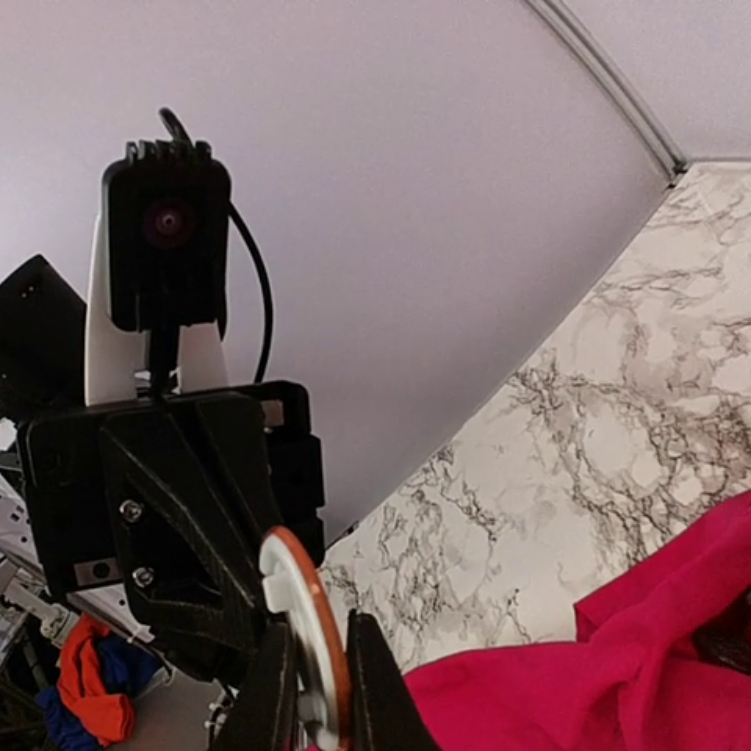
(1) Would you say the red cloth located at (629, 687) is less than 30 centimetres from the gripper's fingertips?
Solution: Yes
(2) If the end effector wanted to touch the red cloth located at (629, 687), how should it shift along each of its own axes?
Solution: 11.8 centimetres to the right, 8.3 centimetres down, 2.2 centimetres forward
